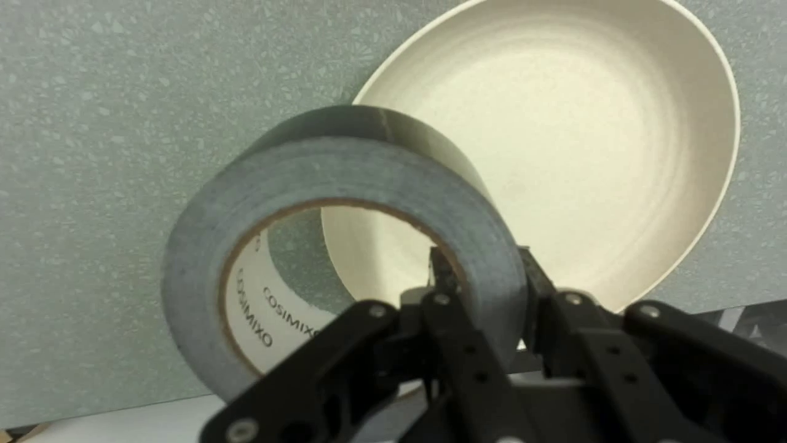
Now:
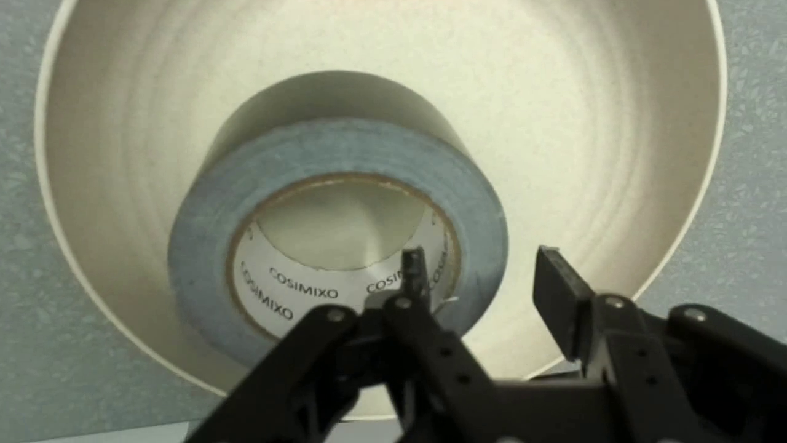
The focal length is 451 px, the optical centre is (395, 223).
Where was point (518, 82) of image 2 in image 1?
[596, 111]
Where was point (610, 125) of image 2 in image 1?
[661, 135]
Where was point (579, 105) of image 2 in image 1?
[638, 123]
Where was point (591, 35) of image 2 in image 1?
[646, 81]
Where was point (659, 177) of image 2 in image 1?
[697, 170]
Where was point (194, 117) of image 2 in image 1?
hidden
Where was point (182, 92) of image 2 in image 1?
hidden
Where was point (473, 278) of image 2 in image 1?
moved
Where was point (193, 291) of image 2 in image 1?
moved
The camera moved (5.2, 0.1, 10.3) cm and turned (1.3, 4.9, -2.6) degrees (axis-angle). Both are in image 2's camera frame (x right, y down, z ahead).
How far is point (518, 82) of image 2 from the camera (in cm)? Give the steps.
Same point in image 1: (596, 111)
Lens distortion: small
With the camera's turn undone = (596, 111) rotated by (-1.3, -4.9, 2.6) degrees = (555, 133)
Parallax in y = 133 - 82 = 51 px
Pixels from centre = 133 - 223 = -90 px
Depth = (focal length * move down - pixels from centre * move ahead) / parallax = (451 * 0.1 - (-90) * 10.3) / 51 = (45.1 - (-927)) / 51 = 972.1 / 51 = 19.1 cm
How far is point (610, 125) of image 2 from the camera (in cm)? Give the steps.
Same point in image 1: (661, 135)
Lens distortion: small
With the camera's turn undone = (661, 135) rotated by (-1.3, -4.9, 2.6) degrees = (614, 160)
Parallax in y = 160 - 125 = 35 px
Pixels from centre = 160 - 223 = -63 px
Depth = (focal length * move down - pixels from centre * move ahead) / parallax = (451 * 0.1 - (-63) * 10.3) / 35 = (45.1 - (-648.9)) / 35 = 694 / 35 = 19.8 cm
